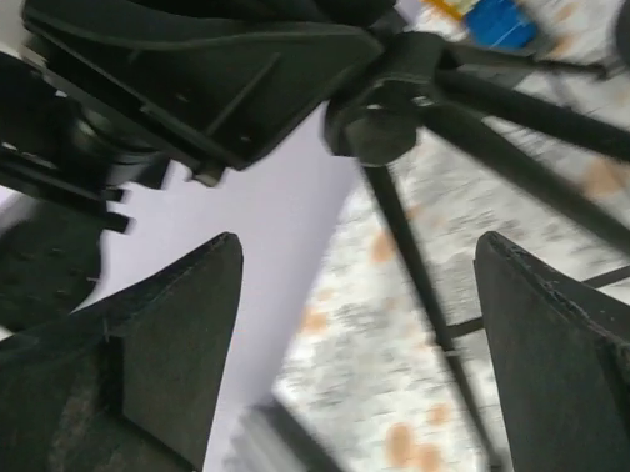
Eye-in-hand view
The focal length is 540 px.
distance from fingertips to the tripod hub near [376, 122]: 2.2 inches
